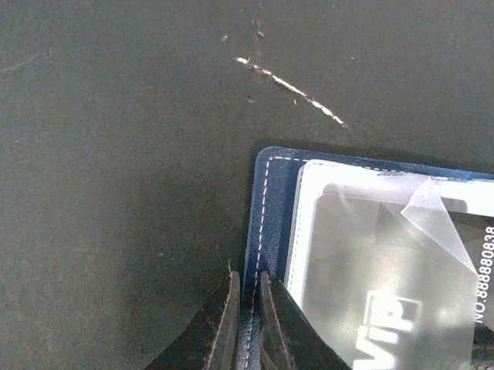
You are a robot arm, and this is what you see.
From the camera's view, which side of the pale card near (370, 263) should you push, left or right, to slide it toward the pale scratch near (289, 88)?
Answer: right
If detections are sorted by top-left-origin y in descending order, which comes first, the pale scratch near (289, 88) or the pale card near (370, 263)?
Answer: the pale card
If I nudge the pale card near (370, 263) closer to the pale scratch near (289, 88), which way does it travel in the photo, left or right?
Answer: left
